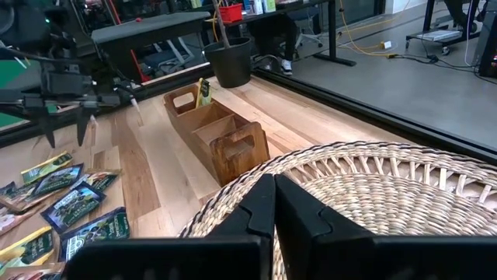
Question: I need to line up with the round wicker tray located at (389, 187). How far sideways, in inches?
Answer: Right 5 inches.

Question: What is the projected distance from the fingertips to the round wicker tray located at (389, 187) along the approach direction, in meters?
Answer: Approximately 0.14 meters.

